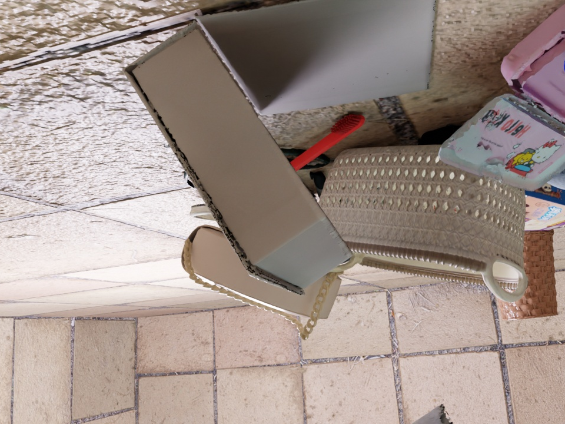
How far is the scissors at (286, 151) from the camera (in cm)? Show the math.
Edges: (184, 177), (326, 154)
Actual size across the line of sight: about 16.8 cm
Size in pixels = sqrt((326 - 184)^2 + (177 - 154)^2) = 144 px
Focal length: about 540 px
Distance = focal length * actual size / size in pixels = 540 * 16.8 / 144 = 63.0 cm
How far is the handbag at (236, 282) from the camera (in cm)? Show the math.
Edges: (182, 253), (331, 310)
Actual size across the line of sight: about 22.8 cm
Size in pixels = sqrt((331 - 182)^2 + (310 - 253)^2) = 160 px
Distance = focal length * actual size / size in pixels = 540 * 22.8 / 160 = 77.0 cm
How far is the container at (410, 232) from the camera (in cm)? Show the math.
Edges: (320, 193), (522, 244)
Actual size across the line of sight: about 23.5 cm
Size in pixels = sqrt((522 - 320)^2 + (244 - 193)^2) = 208 px
Distance = focal length * actual size / size in pixels = 540 * 23.5 / 208 = 61.0 cm
